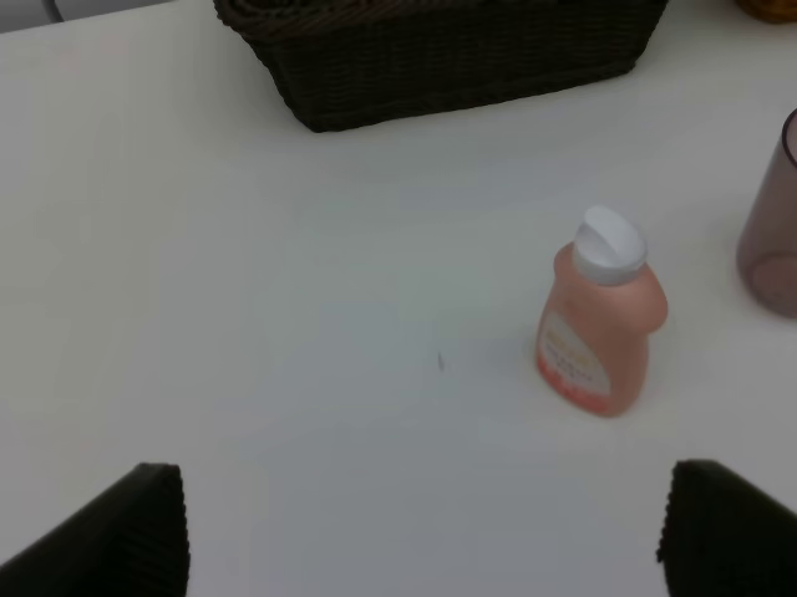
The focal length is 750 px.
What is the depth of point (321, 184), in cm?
46.8
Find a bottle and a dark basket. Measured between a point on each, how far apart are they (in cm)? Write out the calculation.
Bottle: pixel (600, 317), depth ~ 31.1 cm
Dark basket: pixel (436, 64), depth ~ 46.0 cm
Difference in the image plane ~ 16.3 cm
Depth difference = 46.0 - 31.1 = 14.9 cm
Distance = sqrt(difference in the image plane**2 + depth difference**2) = sqrt(16.3**2 + 14.9**2) = 22.1 cm
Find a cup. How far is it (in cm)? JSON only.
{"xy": [771, 238], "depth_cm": 36.5}
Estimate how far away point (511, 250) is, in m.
0.434
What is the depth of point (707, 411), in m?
0.370
